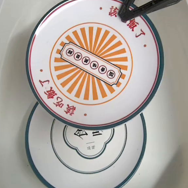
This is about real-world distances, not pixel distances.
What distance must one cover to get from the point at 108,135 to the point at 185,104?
0.13 meters

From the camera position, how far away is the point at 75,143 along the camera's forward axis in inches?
13.42

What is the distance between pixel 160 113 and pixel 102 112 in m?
0.14

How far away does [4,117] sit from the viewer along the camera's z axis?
1.160 feet

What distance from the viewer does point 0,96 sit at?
1.152 ft

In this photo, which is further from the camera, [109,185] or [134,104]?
[109,185]

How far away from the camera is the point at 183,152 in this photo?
1.112 ft

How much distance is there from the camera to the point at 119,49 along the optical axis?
0.983ft

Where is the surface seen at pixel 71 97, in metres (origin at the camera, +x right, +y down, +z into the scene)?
(-0.028, 0.003, 0.284)

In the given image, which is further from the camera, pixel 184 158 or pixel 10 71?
pixel 10 71

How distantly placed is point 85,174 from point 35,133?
0.09m

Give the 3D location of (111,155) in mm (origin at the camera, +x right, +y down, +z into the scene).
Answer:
(26, 84, 334)

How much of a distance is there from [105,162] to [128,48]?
0.517ft

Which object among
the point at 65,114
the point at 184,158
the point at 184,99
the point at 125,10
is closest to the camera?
the point at 65,114

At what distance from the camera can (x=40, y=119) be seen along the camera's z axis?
0.35 metres

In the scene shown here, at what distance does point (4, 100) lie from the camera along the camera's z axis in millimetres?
360

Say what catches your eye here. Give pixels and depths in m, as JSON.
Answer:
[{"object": "orange sunburst plate", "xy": [94, 60], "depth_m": 0.296}, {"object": "emblem plate", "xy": [86, 160], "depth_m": 0.331}]

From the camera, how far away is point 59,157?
33.1 cm
